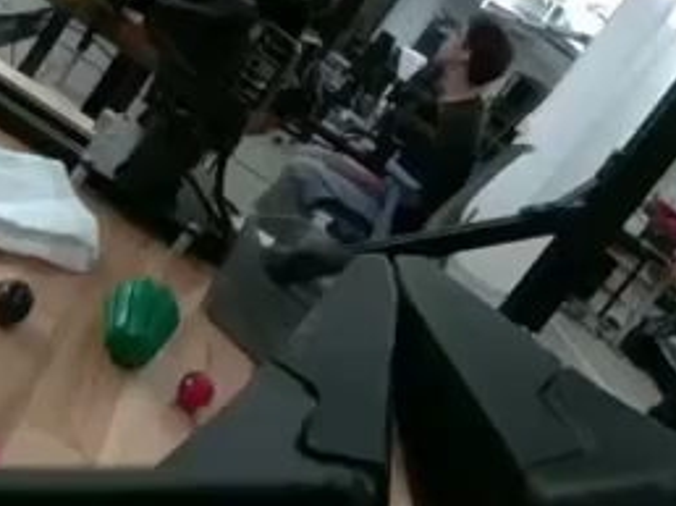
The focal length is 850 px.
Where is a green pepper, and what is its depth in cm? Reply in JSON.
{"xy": [140, 310], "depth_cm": 53.5}
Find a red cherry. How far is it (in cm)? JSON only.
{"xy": [197, 389], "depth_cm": 53.3}
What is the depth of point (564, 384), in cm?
7.1
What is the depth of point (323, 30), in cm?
65.1
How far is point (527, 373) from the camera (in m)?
0.073
